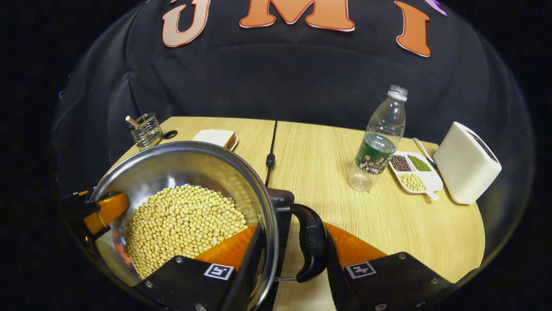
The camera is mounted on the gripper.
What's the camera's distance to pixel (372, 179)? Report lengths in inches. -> 10.5 inches
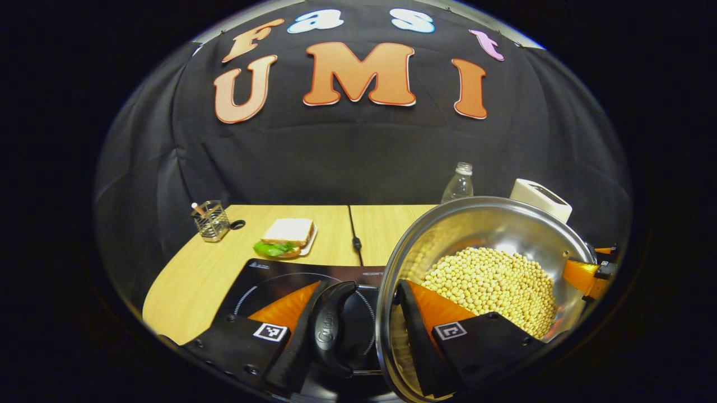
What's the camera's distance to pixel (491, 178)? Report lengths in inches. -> 20.9 inches
